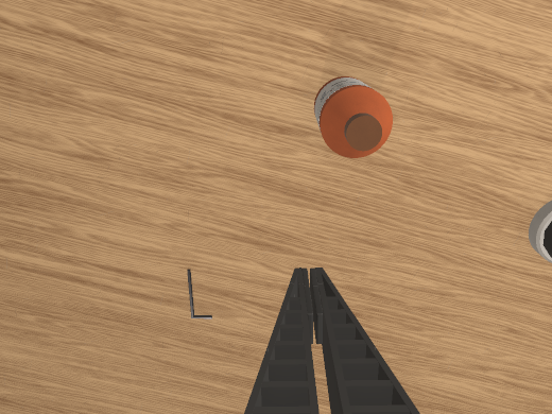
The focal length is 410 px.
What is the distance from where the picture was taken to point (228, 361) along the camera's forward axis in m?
0.616

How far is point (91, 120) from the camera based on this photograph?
47.7 centimetres

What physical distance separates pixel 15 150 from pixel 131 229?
16.6 centimetres

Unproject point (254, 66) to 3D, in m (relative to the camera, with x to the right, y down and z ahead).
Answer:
(-0.025, -0.156, 0.449)

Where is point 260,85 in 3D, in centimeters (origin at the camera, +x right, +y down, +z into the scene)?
(-1.8, -13.7, 45.7)

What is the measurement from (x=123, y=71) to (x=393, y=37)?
0.983 feet

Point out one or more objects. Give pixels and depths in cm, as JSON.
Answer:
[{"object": "hex key", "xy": [191, 298], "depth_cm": 56.8}, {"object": "bottle", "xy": [352, 117], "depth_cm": 34.3}]

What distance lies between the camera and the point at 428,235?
526 millimetres

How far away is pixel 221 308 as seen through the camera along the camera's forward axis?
579 mm

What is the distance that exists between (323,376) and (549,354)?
0.325m

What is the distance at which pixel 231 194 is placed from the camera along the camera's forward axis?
1.674ft

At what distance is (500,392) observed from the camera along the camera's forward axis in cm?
62.7

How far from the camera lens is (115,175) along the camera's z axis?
1.653ft

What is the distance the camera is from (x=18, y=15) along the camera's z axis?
43.3 cm

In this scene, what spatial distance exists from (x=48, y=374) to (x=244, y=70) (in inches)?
21.46
